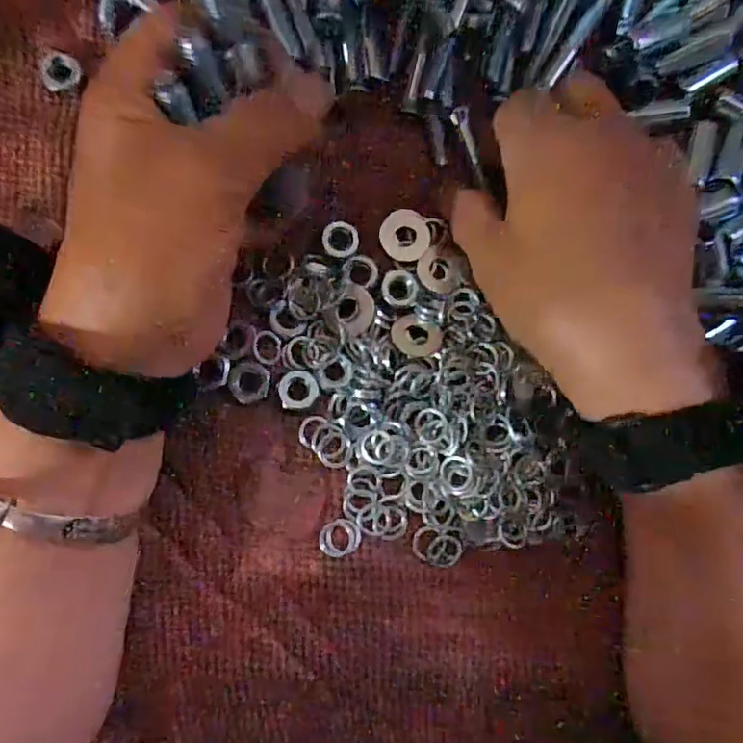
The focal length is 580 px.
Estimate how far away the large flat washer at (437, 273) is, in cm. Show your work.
Edge pixels: (436, 246), (437, 294)
True size ≈ 2.1 cm
Size in the image = √((437 − 436)² + (294 − 246)²) = 48 px
Depth = focal length × true size ÷ size in the image = 580 × 2.1 ÷ 48 = 25.4 cm
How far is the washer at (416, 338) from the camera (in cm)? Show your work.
Edge pixels: (390, 335), (443, 335)
True size ≈ 2.2 cm
Size in the image = 443 − 390 = 53 px
Depth = focal length × true size ÷ size in the image = 580 × 2.2 ÷ 53 = 24.1 cm
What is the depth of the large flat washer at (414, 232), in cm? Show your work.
Edge pixels: (405, 209), (405, 263)
True size ≈ 2.3 cm
Size in the image = 263 − 209 = 54 px
Depth = focal length × true size ÷ size in the image = 580 × 2.3 ÷ 54 = 24.7 cm
